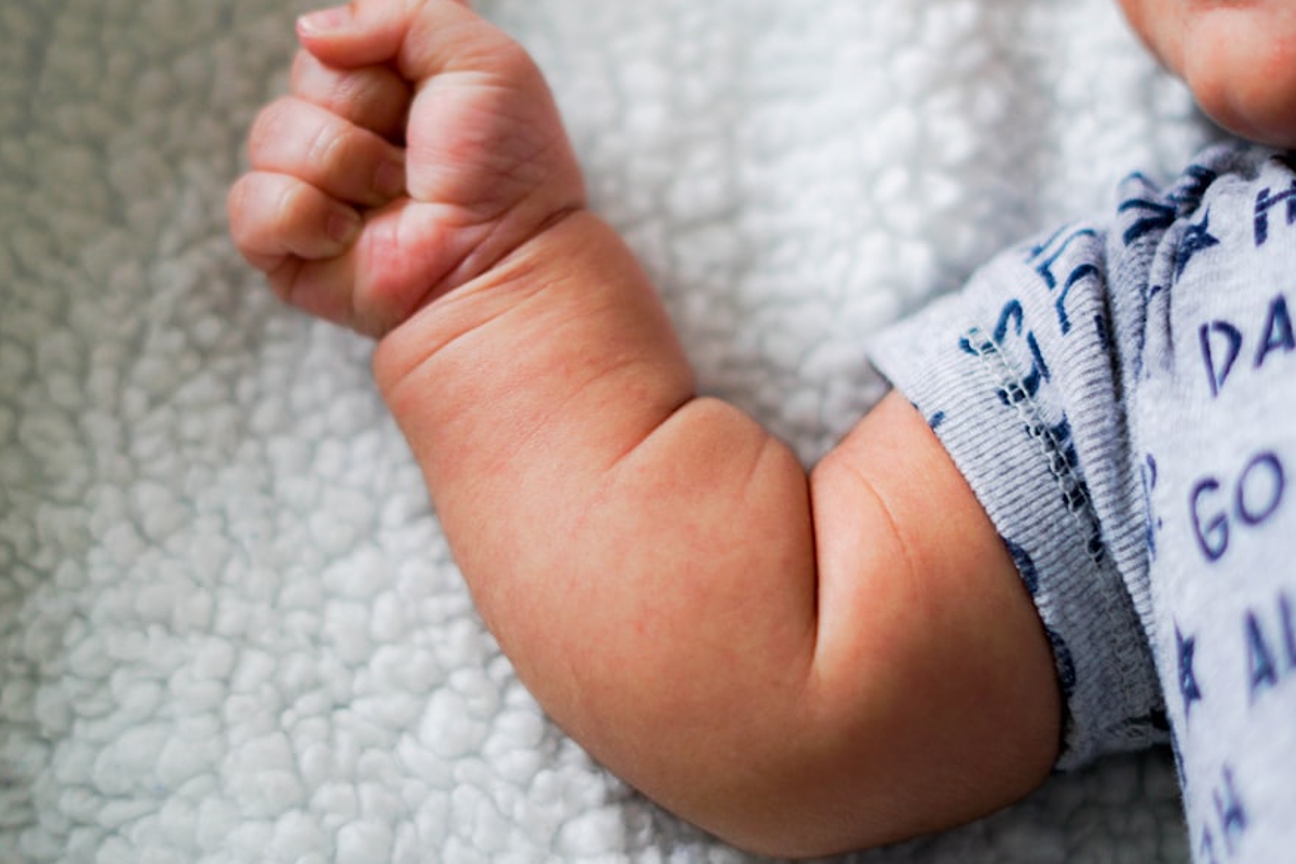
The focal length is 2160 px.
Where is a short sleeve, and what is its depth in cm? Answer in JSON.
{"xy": [1048, 462], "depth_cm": 33.4}
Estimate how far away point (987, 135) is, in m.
0.386
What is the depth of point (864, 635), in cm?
33.3
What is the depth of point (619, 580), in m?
0.340
